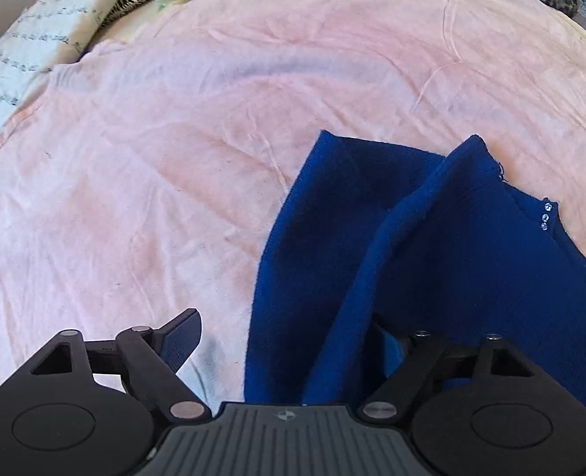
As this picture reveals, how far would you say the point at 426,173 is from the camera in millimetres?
195

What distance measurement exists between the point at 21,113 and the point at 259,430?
52.2 centimetres

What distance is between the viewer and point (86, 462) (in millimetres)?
38

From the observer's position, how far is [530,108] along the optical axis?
207 mm

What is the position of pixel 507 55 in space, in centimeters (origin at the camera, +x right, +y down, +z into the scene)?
(20.4, -17.2, 22.5)

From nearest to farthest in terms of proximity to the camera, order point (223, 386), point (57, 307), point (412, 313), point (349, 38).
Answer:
point (412, 313)
point (223, 386)
point (57, 307)
point (349, 38)

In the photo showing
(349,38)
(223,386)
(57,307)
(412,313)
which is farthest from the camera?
(349,38)

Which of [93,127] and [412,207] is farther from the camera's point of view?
[93,127]

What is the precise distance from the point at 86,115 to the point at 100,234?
0.175 meters

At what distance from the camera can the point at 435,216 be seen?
17.0 cm

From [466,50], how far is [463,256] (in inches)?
7.85

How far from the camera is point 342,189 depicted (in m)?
0.164

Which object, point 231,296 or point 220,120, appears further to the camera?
point 220,120

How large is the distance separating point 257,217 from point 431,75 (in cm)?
17.8

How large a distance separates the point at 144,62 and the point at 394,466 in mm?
388

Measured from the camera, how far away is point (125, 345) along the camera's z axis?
0.076 meters

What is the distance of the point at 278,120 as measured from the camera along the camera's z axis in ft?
0.764

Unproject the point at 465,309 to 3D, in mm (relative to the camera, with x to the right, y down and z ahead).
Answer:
(88, 37, 149)

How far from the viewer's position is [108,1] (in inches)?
15.24

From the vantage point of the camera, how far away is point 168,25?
0.330m

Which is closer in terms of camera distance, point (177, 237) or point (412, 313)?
point (412, 313)

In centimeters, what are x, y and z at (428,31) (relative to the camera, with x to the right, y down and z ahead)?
(12.7, -19.2, 24.2)

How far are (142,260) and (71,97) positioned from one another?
0.273 metres
